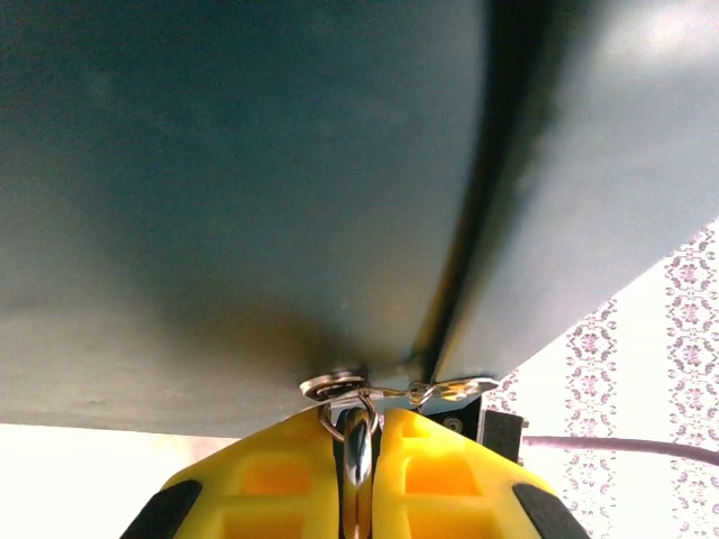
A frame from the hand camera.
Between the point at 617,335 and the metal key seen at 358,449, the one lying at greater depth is the point at 617,335.
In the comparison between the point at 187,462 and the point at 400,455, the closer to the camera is the point at 400,455.
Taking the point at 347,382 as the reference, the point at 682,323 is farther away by 54.7 cm.
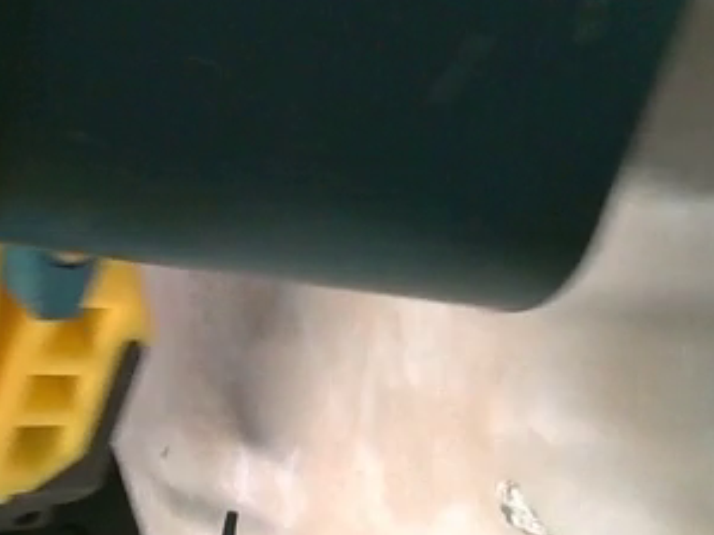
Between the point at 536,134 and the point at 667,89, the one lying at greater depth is the point at 667,89.
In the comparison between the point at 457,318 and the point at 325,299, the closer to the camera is the point at 457,318.
